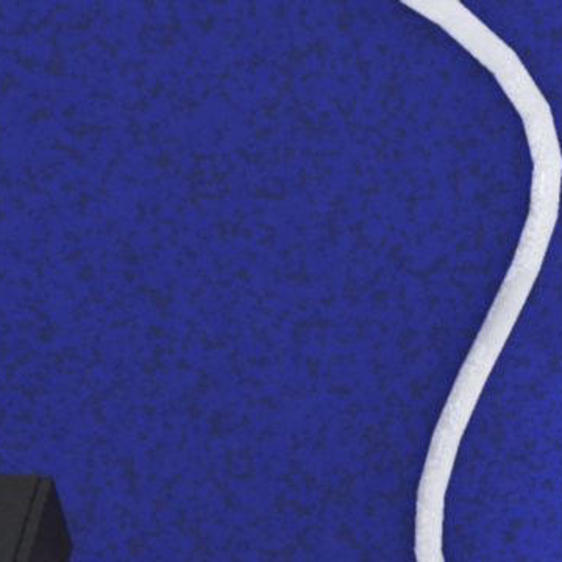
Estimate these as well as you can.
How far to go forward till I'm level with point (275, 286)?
7.9 cm forward.
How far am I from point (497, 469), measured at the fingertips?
9.9 cm in a straight line.
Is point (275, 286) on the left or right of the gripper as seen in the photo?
Easy: left.
